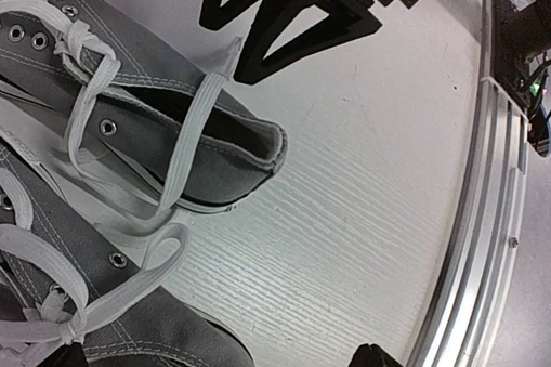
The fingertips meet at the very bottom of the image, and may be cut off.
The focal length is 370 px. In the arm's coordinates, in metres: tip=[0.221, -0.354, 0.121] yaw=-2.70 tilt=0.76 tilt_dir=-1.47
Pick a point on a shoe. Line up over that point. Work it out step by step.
Shoe: pixel (29, 34)
Going straight down, the gripper lands at: (181, 331)
Error right in the picture ≈ -0.089 m
Error up in the picture ≈ 0.144 m
Picture right, in the arm's axes = (cos(yaw), sin(yaw)) = (cos(-2.70), sin(-2.70)) = (-0.904, -0.427)
Picture up, in the arm's axes = (-sin(yaw), cos(yaw)) = (0.427, -0.904)
Move = error right · picture right + error up · picture up = -0.089 · (-0.904, -0.427) + 0.144 · (0.427, -0.904) = (0.142, -0.092) m
New position = tip + move = (0.221, -0.354) + (0.142, -0.092) = (0.363, -0.446) m
Length of the move = √(0.142² + (-0.092)²) = 0.169 m
Lined up already (within 0.02 m)? 0.169 ≥ 0.02, so no
